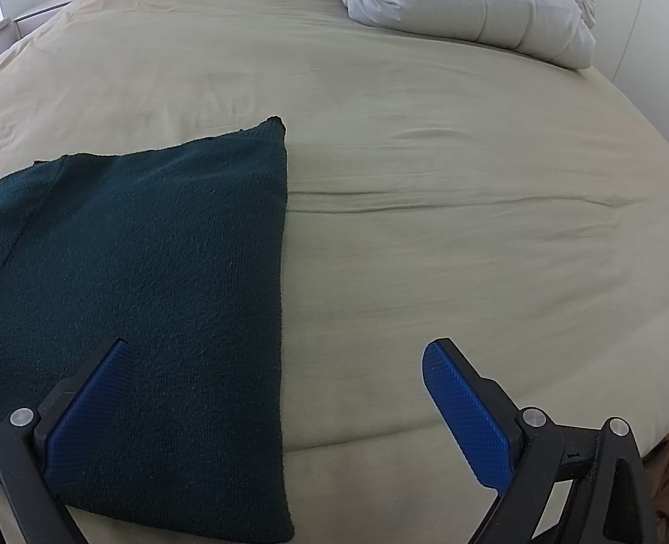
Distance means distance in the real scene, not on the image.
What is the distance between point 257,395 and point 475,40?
703 millimetres

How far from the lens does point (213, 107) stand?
0.312 metres

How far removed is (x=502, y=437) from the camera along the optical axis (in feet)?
0.222

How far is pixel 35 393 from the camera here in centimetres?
12.2

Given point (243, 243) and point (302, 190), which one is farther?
point (302, 190)

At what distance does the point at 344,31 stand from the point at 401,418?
0.561 metres

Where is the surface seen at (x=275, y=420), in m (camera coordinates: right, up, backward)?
(-0.024, -0.067, -0.148)

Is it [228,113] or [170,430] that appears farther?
[228,113]

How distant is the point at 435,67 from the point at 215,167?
0.394 metres

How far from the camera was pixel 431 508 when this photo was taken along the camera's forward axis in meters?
0.151

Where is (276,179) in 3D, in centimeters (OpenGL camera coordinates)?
(-3.7, 6.0, -22.5)

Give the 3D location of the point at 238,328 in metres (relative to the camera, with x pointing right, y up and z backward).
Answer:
(-0.045, -0.027, -0.163)

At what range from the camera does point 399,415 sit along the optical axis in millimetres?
178

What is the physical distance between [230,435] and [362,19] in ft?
2.238

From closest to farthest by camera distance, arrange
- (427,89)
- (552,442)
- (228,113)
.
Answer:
(552,442)
(228,113)
(427,89)

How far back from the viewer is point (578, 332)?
0.225 m

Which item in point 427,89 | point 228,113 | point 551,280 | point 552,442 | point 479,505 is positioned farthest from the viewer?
point 427,89

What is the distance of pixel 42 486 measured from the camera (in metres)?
0.039

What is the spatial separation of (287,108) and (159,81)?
169 millimetres

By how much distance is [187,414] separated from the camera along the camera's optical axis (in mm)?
134

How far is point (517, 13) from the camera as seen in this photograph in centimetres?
46.9

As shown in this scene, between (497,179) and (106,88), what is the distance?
1.471 ft

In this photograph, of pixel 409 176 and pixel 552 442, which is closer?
pixel 552 442
